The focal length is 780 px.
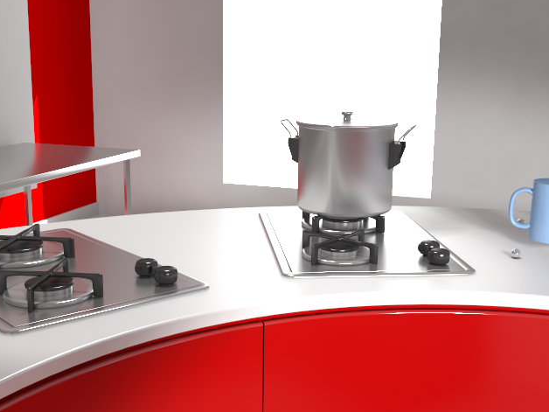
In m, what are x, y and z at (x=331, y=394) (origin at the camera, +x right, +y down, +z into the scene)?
(0.08, 0.27, 1.11)

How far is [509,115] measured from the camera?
459 centimetres

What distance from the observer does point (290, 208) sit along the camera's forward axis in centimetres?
165

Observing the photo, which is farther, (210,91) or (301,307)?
(210,91)

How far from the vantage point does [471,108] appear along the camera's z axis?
15.3 feet

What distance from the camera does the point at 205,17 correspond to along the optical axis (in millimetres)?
5105

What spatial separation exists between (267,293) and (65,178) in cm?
441

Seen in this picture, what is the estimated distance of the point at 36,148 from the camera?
4.03 meters

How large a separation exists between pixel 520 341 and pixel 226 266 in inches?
17.7

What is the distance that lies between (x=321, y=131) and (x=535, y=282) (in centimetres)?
45

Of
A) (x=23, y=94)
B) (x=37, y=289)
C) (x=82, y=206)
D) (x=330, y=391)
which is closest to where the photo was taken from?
(x=37, y=289)

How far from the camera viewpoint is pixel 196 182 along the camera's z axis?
5.35 m

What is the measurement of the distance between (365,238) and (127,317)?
54 centimetres

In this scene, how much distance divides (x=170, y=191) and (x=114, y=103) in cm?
73

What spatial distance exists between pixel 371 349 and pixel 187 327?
0.92 feet

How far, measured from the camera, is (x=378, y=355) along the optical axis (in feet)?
3.65

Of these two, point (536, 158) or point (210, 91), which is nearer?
point (536, 158)

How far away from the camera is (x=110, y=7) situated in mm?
5318

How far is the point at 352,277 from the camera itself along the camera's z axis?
1.16m

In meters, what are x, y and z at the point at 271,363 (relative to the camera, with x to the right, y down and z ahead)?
(0.00, 0.22, 1.07)

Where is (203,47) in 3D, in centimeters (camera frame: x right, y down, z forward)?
(-47, -105, 515)

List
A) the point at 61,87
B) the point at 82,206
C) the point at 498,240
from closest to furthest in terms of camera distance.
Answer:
the point at 498,240
the point at 61,87
the point at 82,206

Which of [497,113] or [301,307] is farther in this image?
[497,113]
